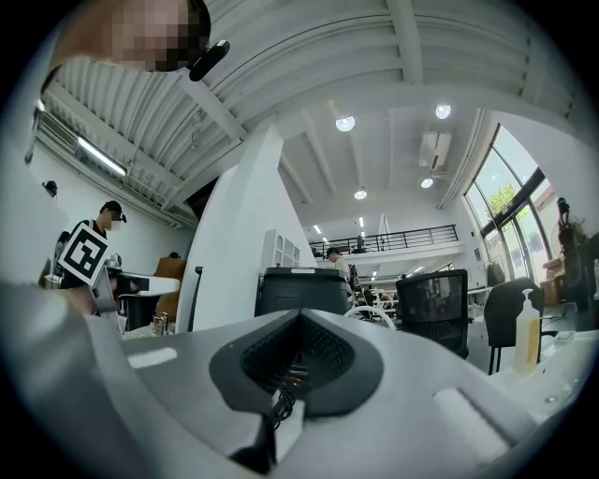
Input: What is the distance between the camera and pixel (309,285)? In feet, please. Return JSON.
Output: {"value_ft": 2.5}
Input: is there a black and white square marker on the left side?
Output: yes, there's a black and white square marker on the left.
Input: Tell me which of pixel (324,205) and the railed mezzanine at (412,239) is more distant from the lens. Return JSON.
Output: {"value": "pixel (324,205)"}
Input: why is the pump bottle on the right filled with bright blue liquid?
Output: it isn't blue, the liquid in the pump bottle looks yellowish.
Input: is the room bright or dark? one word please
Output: bright
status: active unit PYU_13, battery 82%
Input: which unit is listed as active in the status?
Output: PYU_13
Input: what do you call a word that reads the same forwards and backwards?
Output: it's called a palindrome.
